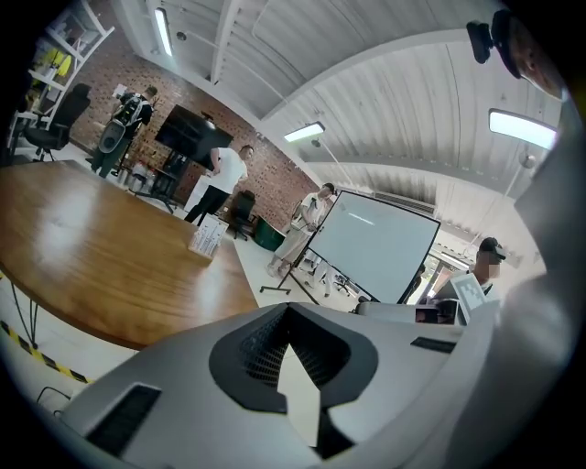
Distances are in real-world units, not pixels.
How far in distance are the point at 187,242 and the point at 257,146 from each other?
10.838 feet

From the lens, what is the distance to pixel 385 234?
3.804 ft

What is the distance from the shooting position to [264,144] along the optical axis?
3028 millimetres

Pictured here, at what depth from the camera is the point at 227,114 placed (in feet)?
7.649

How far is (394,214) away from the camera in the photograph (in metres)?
1.155

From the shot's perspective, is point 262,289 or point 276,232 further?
point 276,232

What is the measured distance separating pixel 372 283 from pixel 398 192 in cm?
271.8

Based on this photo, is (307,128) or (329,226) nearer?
(329,226)

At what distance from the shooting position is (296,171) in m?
3.764

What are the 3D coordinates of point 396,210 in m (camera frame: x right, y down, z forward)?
(1.060, -0.206, 1.150)

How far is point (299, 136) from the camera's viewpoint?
233.2 cm

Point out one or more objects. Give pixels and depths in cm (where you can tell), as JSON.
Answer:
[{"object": "card holder", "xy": [208, 236], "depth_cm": 44.8}, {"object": "table", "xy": [91, 247]}]

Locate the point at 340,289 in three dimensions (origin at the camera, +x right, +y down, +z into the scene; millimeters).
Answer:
(1546, 1781, 3852)

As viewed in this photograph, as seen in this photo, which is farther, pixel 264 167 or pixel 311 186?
pixel 311 186

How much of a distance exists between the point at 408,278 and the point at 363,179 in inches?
118.07

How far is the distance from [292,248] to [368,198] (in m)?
1.346

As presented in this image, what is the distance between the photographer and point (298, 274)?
321.5 cm

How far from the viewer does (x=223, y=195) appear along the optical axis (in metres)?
1.939
